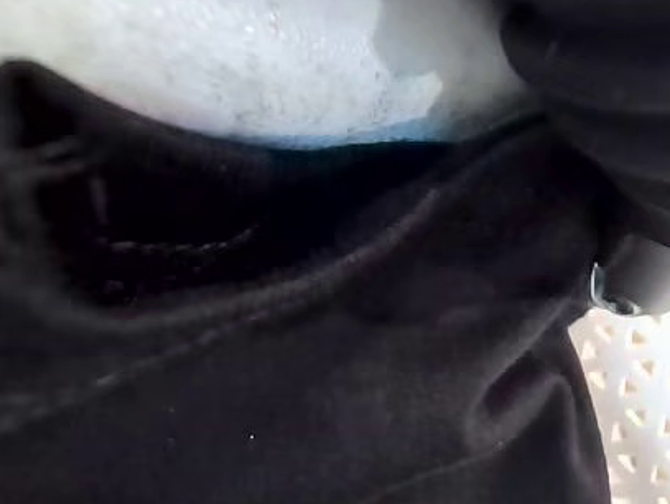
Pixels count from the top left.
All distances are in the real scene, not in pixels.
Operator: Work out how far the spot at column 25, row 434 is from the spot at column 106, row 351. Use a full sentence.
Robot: The Euclidean distance from the spot at column 25, row 434 to the spot at column 106, row 351 measures 1.7 cm.
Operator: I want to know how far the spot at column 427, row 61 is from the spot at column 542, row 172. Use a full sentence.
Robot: A straight line from the spot at column 427, row 61 to the spot at column 542, row 172 would be 3.1 cm long.
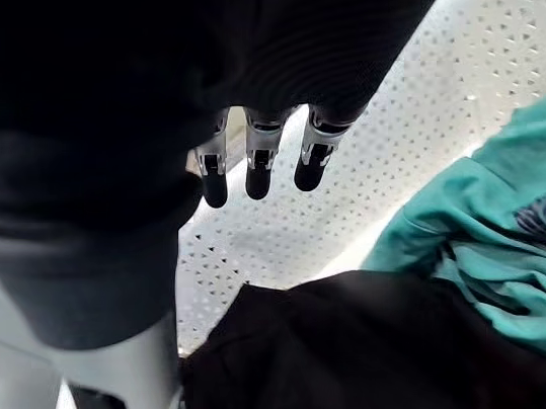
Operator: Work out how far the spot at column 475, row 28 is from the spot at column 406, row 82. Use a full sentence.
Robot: The Euclidean distance from the spot at column 475, row 28 to the spot at column 406, row 82 measures 5.1 cm.
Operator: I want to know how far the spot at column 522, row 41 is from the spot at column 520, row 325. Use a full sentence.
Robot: A straight line from the spot at column 522, row 41 to the spot at column 520, row 325 would be 18.0 cm long.
